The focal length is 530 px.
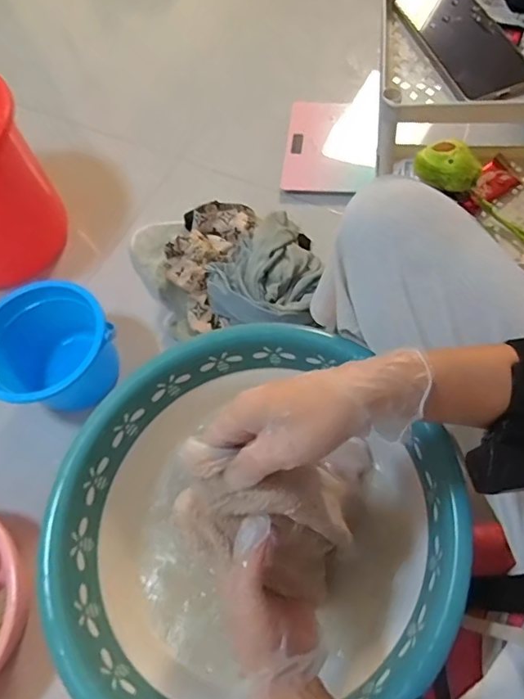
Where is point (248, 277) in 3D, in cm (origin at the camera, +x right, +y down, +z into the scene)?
(-1.8, -12.3, 88.6)

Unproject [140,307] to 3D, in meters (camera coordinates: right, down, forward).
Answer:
(-0.290, -0.107, 1.340)

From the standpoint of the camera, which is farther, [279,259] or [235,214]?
[235,214]

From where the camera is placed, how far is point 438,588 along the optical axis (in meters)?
0.432

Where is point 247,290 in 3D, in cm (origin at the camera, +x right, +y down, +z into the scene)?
(-1.9, -10.0, 87.6)

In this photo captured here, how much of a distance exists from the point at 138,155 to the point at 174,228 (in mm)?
233

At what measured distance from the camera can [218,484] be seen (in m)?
0.348

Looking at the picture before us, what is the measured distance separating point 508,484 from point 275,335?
0.281 meters

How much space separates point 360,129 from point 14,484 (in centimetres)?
92.7

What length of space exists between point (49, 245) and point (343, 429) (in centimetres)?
100.7

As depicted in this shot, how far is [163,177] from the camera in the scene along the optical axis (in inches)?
48.28

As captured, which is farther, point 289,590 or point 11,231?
point 11,231

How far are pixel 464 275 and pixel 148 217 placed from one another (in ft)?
3.234

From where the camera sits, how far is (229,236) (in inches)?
39.72

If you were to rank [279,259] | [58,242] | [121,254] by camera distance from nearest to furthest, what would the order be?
[279,259]
[58,242]
[121,254]

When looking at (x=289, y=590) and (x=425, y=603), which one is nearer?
(x=289, y=590)

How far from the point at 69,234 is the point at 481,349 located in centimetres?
110.2

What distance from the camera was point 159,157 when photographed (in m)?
1.198

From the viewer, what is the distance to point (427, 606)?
1.437 feet

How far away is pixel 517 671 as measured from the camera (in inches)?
16.14

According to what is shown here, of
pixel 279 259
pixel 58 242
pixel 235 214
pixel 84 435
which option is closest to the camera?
pixel 84 435

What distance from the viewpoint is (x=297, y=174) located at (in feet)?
3.755

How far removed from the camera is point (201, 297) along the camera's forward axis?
940 millimetres
